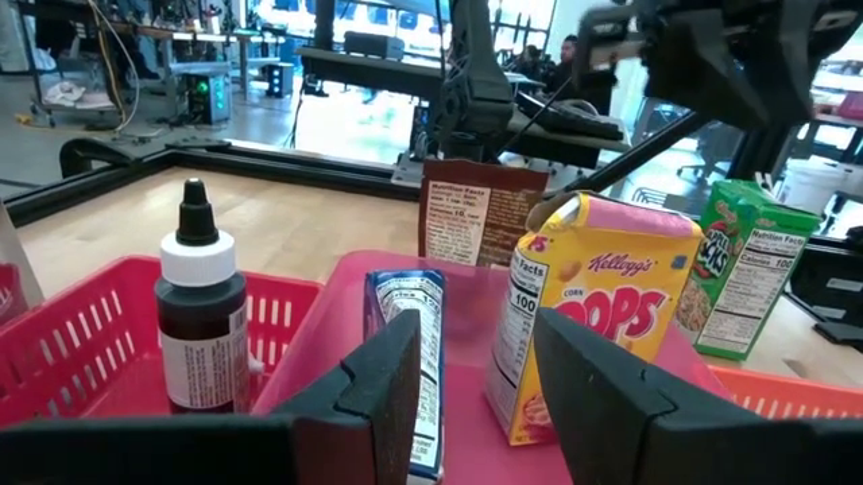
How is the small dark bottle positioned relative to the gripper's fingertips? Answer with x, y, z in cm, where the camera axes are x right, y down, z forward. (-10.2, -0.4, 6.3)
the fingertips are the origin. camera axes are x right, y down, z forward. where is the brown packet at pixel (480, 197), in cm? (2.0, -5.1, 17.7)
